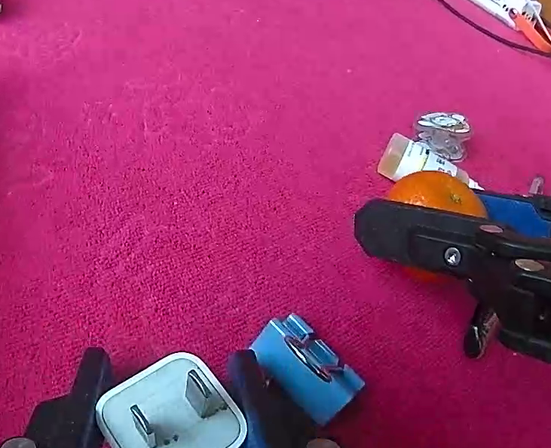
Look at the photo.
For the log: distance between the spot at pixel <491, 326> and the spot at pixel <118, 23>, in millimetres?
257
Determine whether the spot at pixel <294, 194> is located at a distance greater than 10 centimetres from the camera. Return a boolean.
true
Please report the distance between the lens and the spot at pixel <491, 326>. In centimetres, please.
15.9
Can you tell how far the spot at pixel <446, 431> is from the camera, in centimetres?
13.5
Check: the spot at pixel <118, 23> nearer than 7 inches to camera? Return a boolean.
false
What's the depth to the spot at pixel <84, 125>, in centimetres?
18.7
